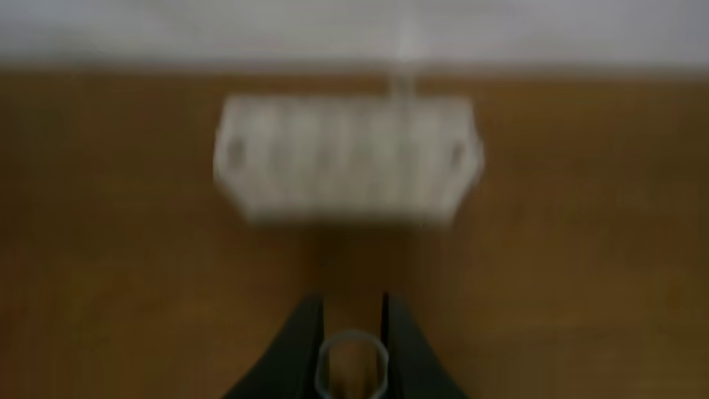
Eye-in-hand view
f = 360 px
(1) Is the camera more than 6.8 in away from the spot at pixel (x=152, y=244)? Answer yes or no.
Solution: yes
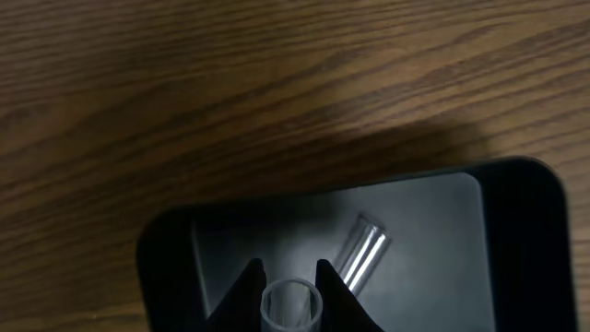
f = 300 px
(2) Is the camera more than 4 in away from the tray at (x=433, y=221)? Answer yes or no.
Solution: yes
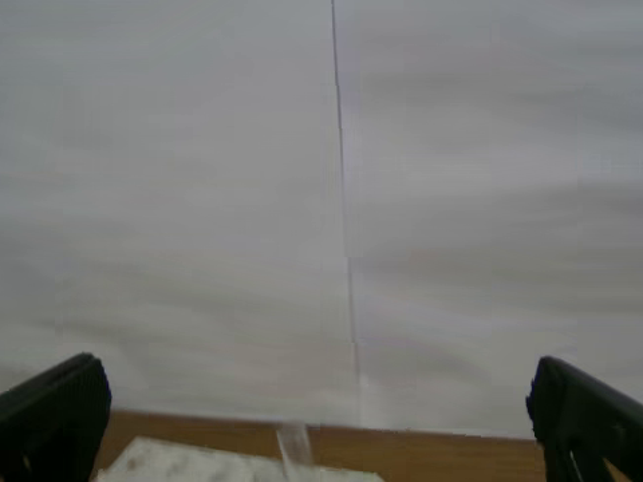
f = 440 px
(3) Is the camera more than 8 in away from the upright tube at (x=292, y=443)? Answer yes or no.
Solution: yes
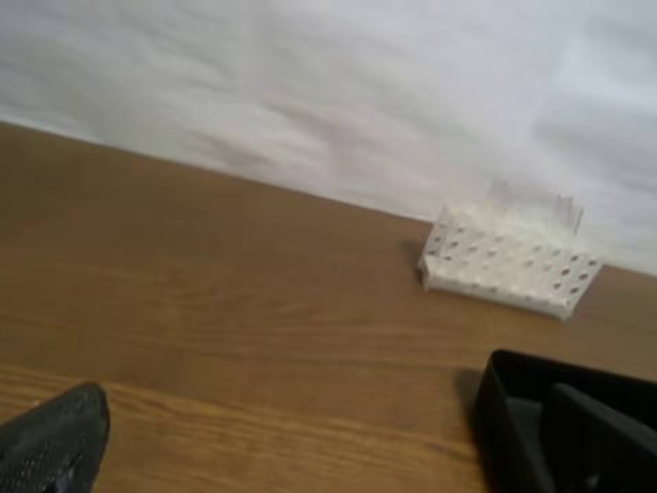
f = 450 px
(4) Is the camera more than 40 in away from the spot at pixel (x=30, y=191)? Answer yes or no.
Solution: no
